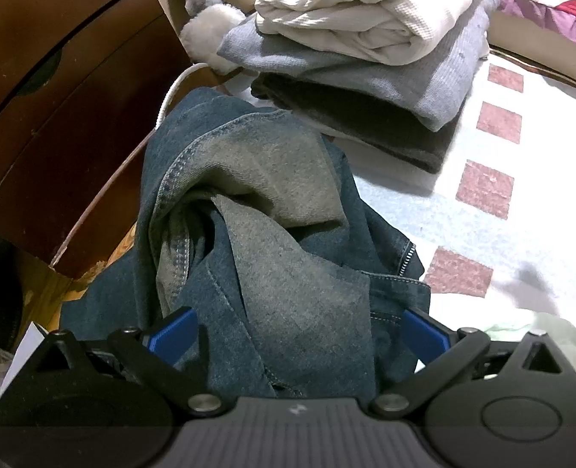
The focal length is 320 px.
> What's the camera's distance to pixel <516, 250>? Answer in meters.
Roughly 0.273 meters.
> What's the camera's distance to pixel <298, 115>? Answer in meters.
Roughly 0.336 meters.
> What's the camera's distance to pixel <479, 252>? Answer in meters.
Roughly 0.284 meters.
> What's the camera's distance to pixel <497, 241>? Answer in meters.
Roughly 0.284 meters.
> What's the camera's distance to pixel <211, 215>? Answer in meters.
Roughly 0.194 meters.
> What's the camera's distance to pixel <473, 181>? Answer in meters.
Roughly 0.326 meters.
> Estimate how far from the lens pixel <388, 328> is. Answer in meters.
Roughly 0.231 meters.
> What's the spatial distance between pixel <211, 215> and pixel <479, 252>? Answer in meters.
Roughly 0.260 meters.
